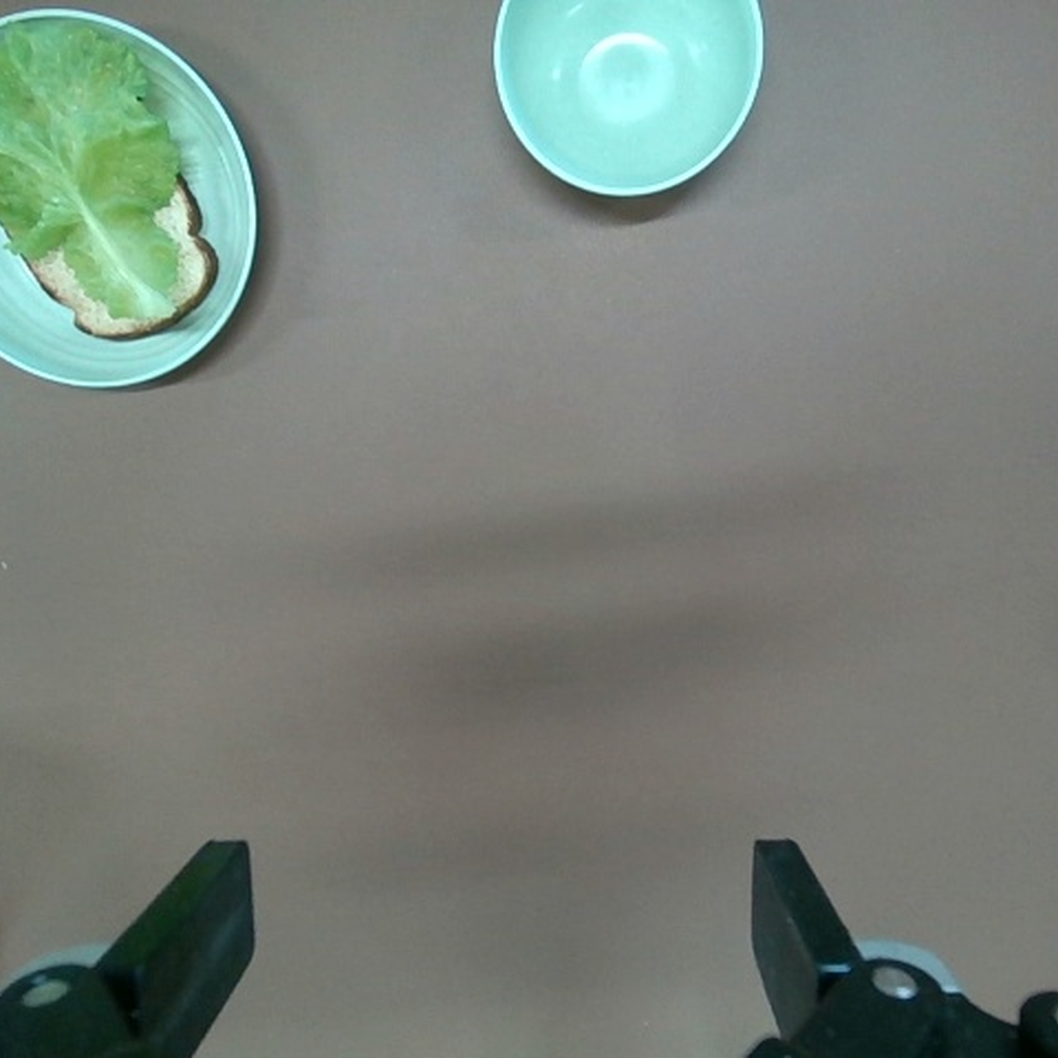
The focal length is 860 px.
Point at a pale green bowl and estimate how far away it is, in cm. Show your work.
Pixel: (627, 93)
Endpoints: (501, 98), (754, 98)
Size in the image = 754 − 501 = 253 px
Real size ≈ 13.2 cm
Distance from the camera = focal length × real size ÷ size in the image = 860 × 13.2 ÷ 253 = 44.9 cm
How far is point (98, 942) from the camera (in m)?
0.612
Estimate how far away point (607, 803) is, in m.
0.578
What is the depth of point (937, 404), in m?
0.514
